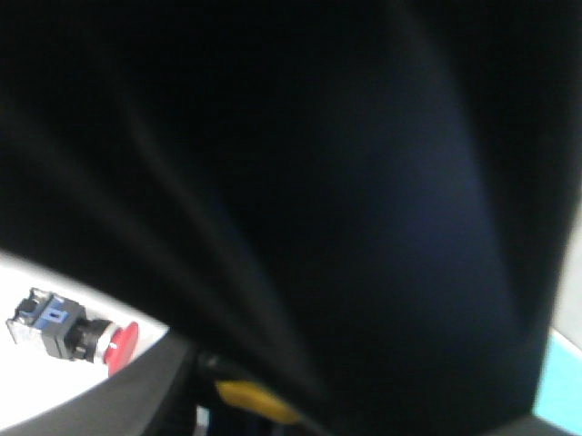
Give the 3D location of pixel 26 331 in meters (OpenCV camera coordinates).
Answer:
(-0.185, 0.088, 0.320)

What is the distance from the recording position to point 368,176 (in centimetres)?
7.7

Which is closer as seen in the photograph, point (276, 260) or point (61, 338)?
point (276, 260)

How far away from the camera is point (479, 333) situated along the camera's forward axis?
0.080 meters

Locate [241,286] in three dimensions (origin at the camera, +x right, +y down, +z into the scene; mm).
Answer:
(-9, 15, 83)

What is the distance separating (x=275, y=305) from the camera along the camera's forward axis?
0.085 m

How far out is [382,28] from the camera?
68mm

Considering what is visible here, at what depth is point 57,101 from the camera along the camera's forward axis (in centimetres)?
7.0

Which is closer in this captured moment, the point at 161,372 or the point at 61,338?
the point at 161,372

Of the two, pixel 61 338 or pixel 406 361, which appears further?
pixel 61 338

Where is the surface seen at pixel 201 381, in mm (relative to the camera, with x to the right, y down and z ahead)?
(-17, 35, 90)

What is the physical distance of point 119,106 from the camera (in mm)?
70

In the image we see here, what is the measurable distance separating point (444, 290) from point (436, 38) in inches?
1.67

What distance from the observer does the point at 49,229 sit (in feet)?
0.260

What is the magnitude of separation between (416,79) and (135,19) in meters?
0.044

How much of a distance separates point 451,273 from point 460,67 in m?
0.035

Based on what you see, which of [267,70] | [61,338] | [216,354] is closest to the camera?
[267,70]

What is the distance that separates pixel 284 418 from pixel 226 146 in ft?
0.182

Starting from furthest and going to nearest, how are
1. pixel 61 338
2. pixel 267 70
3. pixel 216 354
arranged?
1. pixel 61 338
2. pixel 216 354
3. pixel 267 70

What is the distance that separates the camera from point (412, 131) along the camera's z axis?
2.98 inches

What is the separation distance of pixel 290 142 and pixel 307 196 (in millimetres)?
10

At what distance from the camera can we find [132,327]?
34.8cm

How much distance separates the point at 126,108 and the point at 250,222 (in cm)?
2.7
